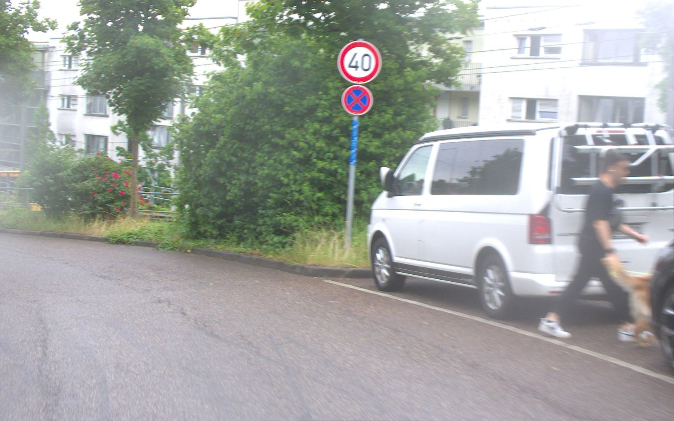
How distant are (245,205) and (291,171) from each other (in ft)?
11.0

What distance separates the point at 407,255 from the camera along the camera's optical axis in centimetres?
1433

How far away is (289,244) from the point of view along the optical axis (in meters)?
18.8

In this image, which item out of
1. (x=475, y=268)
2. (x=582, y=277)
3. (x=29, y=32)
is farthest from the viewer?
(x=29, y=32)

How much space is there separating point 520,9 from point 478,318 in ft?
137

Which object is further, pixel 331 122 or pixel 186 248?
pixel 186 248

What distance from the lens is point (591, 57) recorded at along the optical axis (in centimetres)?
4969

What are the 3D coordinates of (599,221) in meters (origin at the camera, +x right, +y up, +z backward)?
(2.27, -0.13, -10.32)

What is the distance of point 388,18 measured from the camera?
1743cm

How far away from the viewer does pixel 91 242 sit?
25.1 m

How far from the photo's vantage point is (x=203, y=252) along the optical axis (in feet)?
69.8

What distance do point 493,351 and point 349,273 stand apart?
629 centimetres

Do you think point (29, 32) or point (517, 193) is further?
point (29, 32)

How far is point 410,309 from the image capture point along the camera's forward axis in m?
13.3

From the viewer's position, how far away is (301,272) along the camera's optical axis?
57.2 feet

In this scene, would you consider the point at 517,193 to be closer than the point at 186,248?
Yes

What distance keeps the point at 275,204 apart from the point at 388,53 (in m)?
3.79

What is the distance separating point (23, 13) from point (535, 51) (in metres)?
26.3

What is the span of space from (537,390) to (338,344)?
285 centimetres

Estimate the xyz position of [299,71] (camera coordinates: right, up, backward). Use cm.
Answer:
(-54, 204, -1822)

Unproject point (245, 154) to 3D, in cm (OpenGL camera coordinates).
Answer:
(-150, 87, -2023)

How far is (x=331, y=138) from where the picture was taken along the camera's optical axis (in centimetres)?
1776

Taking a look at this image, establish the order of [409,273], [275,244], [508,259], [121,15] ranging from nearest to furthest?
[508,259], [409,273], [275,244], [121,15]
